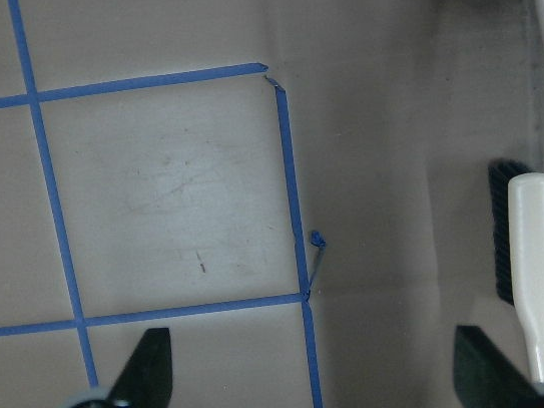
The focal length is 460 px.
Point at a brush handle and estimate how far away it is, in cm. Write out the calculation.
Pixel: (532, 242)
Opposite edges: (529, 173), (537, 381)
Size in pixels = sqrt((537 - 529)**2 + (381 - 173)**2) = 208 px
True size ~ 20.1 cm
Depth = focal length * true size / size in pixels = 460 * 20.1 / 208 = 44.5 cm
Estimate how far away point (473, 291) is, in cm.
48.5
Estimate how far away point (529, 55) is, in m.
0.444
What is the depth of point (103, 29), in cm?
44.4
